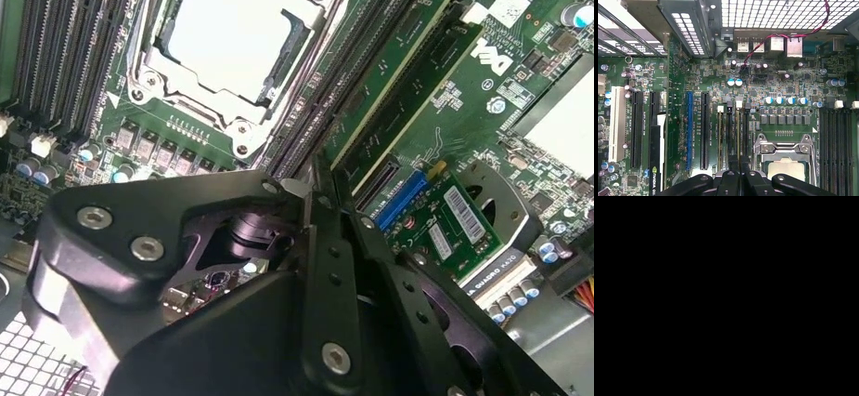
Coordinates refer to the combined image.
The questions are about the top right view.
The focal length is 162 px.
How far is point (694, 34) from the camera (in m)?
0.134
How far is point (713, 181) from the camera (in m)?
0.092
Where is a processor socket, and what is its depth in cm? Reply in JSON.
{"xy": [783, 163], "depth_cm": 18.8}
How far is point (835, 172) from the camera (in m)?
0.193
